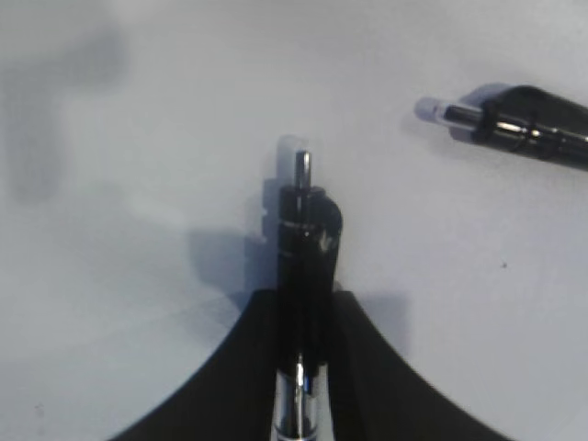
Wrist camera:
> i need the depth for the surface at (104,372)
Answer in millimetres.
124 mm
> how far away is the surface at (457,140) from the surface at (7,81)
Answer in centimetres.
10.9 cm
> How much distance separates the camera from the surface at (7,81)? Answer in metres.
0.107 m
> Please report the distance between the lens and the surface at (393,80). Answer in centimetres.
11.1 cm
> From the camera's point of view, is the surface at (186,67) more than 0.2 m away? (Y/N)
N
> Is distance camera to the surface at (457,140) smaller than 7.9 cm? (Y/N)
N
